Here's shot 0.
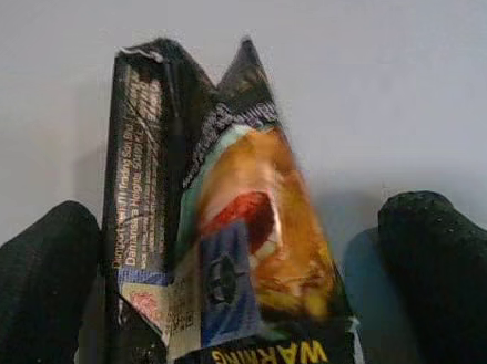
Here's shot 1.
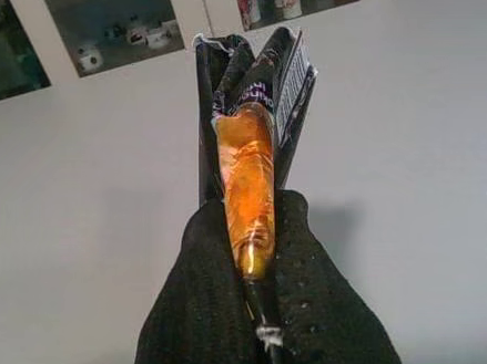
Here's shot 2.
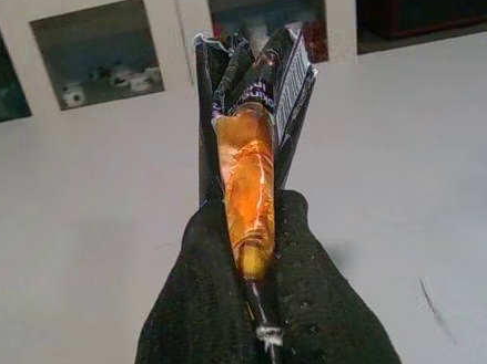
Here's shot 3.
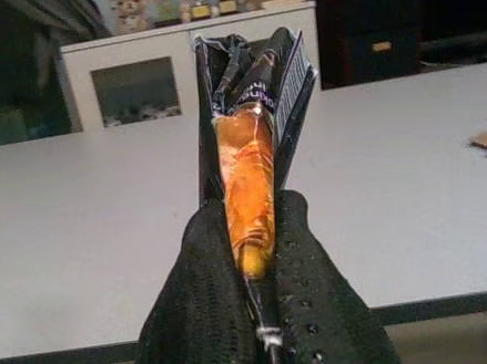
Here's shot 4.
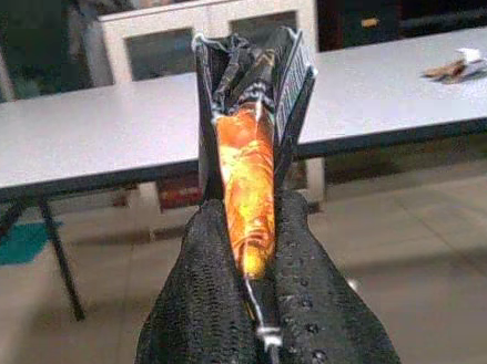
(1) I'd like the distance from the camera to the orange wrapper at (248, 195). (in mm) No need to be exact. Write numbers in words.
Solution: eighty-two millimetres
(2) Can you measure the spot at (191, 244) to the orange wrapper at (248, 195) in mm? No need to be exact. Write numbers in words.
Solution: thirteen millimetres
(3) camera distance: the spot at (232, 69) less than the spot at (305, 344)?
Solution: nope
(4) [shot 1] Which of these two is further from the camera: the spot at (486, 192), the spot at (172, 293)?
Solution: the spot at (486, 192)
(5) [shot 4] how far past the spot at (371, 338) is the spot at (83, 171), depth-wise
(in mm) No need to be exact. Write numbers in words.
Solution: five hundred twenty-five millimetres
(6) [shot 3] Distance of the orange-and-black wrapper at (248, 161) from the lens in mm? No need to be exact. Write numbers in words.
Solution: eighty-nine millimetres
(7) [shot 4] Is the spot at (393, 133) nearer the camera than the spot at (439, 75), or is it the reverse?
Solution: the spot at (393, 133)
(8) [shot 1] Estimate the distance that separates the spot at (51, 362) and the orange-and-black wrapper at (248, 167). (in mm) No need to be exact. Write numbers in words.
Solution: one hundred fifty-five millimetres
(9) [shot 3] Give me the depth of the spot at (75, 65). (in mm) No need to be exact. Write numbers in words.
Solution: one thousand two hundred thirty-five millimetres
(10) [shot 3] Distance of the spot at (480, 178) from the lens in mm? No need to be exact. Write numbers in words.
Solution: four hundred fifty-eight millimetres
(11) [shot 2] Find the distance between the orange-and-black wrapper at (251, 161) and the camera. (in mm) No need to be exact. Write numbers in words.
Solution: eighty-seven millimetres
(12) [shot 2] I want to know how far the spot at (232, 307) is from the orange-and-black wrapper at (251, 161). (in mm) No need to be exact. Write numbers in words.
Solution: thirty-one millimetres
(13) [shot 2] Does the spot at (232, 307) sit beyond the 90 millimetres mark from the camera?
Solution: nope
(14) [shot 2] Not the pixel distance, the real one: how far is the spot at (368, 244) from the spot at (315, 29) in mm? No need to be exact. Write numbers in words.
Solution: eight hundred four millimetres
